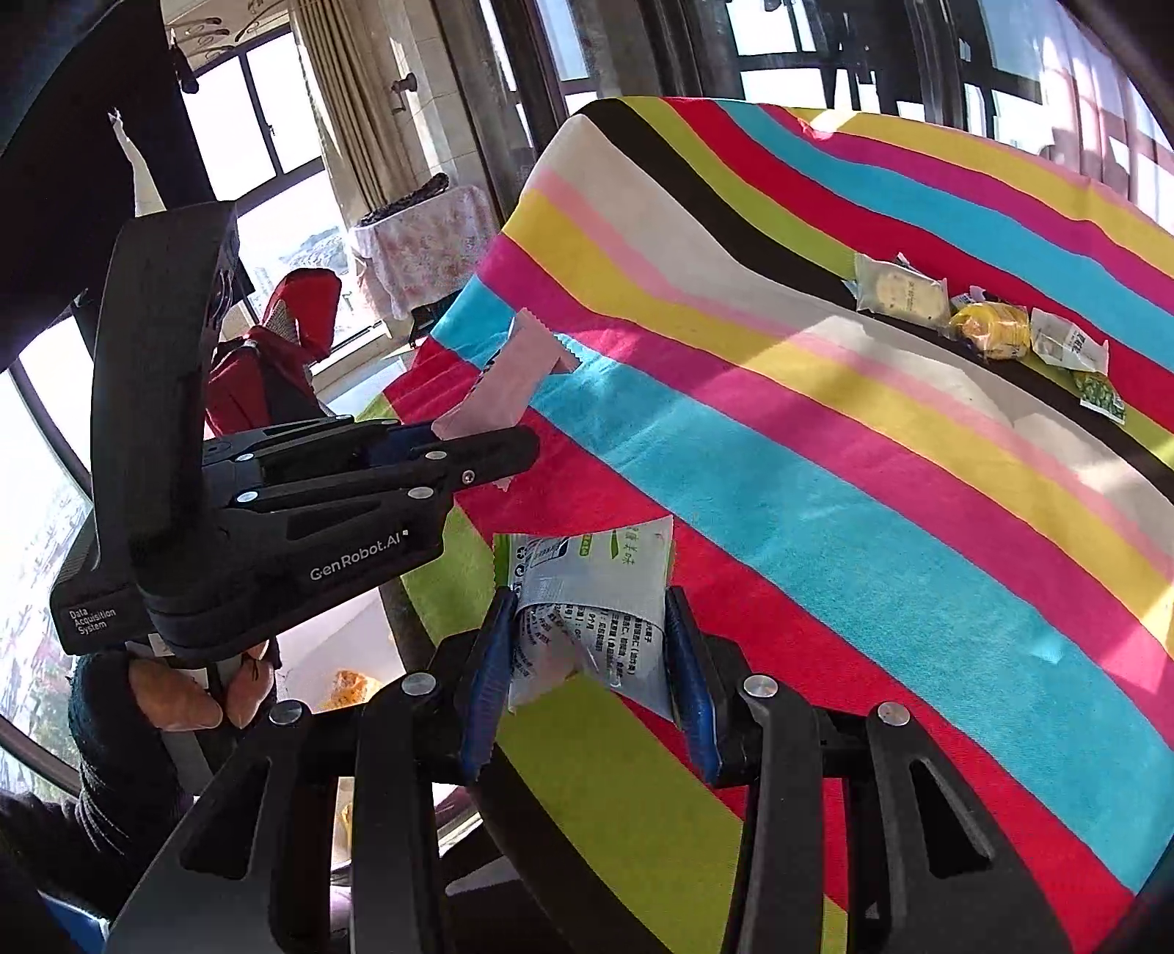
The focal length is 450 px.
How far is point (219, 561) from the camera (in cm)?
7.2
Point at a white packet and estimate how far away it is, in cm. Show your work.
Location: (588, 591)
Endpoints: (519, 618), (663, 618)
Size in the image = 663 - 519 = 144 px
Real size ≈ 3.3 cm
Distance = focal length × real size / size in the image = 450 × 3.3 / 144 = 10.3 cm
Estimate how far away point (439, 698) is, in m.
0.072
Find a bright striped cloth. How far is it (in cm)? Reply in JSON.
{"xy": [910, 521], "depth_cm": 15.3}
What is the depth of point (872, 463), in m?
0.179
